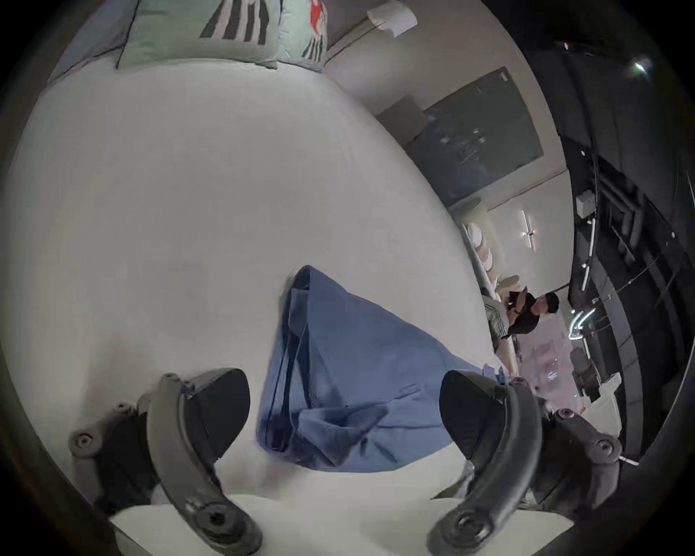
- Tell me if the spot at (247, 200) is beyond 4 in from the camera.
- Yes.
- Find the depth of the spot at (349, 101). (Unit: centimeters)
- 68.2 cm.
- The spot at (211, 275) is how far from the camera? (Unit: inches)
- 4.4 in.
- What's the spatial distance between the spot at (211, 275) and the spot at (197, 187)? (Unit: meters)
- 0.073 m.
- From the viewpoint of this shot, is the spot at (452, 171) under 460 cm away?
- Yes.
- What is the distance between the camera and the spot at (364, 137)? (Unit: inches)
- 20.4 in.
